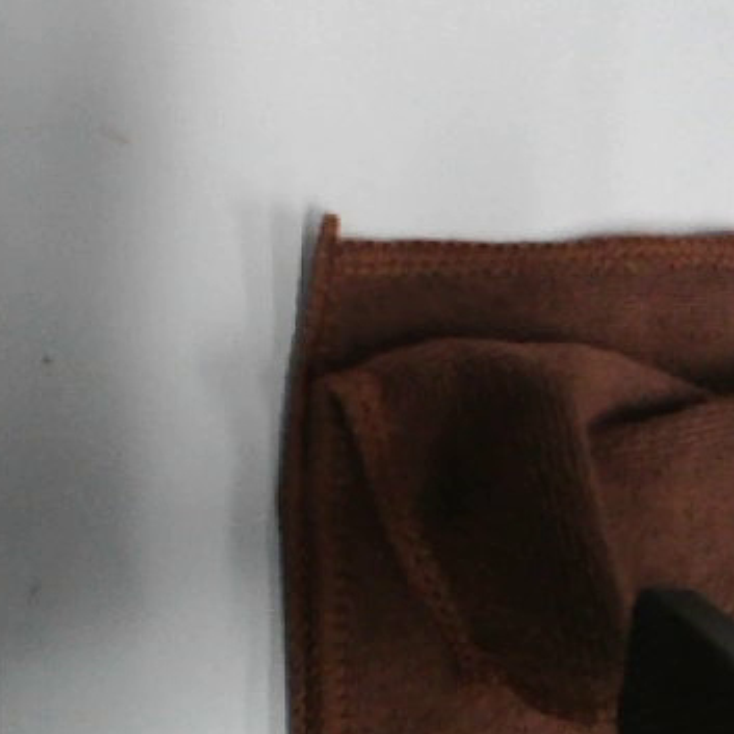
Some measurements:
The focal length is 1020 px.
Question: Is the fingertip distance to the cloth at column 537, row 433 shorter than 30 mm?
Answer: no

